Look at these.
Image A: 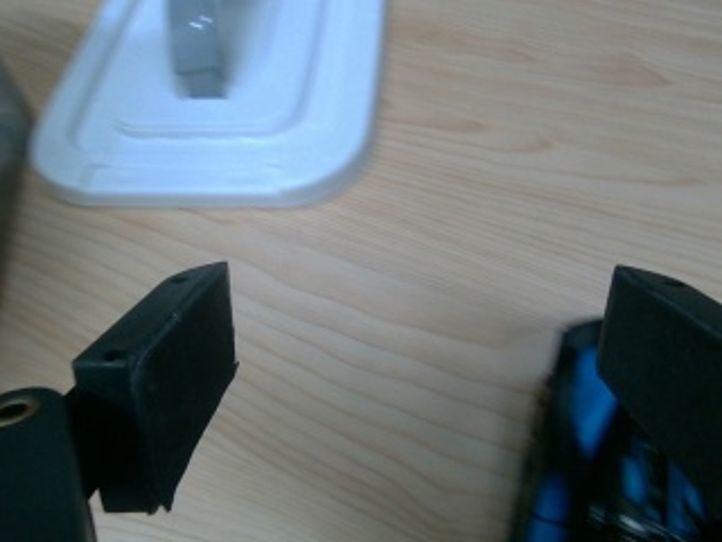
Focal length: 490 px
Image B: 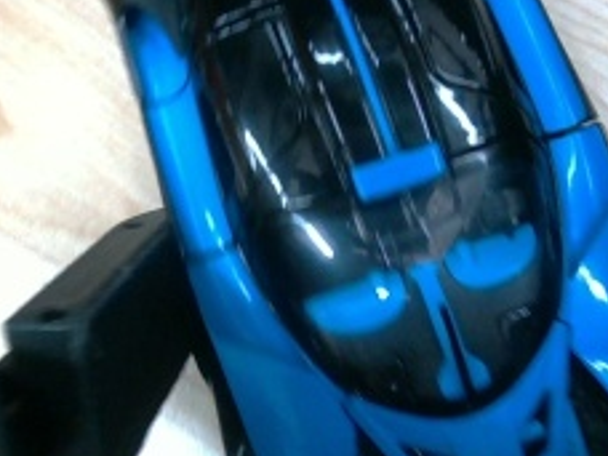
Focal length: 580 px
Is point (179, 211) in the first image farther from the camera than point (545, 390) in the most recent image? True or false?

True

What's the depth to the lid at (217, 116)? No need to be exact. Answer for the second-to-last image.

About 243 millimetres

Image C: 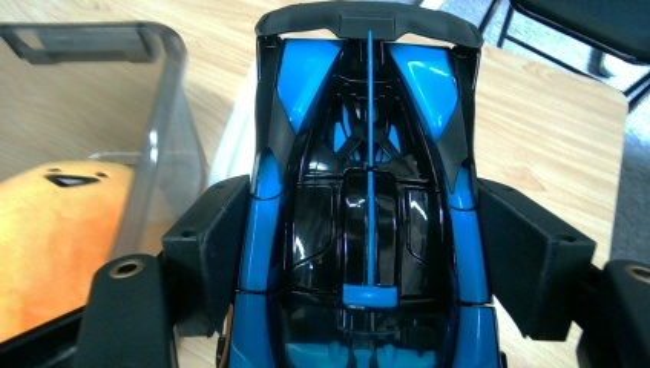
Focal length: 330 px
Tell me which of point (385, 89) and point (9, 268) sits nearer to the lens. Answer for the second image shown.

Point (385, 89)

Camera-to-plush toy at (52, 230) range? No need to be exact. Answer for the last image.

About 177 millimetres

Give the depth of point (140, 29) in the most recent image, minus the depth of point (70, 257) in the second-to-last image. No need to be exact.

123 millimetres

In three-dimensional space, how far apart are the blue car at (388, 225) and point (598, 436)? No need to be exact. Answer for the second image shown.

About 36 millimetres

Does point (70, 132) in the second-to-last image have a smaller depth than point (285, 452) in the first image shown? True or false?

True

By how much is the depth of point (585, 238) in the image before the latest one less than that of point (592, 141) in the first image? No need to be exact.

161 millimetres

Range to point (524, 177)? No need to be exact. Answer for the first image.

About 222 millimetres

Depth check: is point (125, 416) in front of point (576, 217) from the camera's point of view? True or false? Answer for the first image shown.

True

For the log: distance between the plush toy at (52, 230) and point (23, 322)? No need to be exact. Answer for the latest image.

About 46 millimetres

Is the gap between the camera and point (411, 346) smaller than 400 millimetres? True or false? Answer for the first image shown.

True

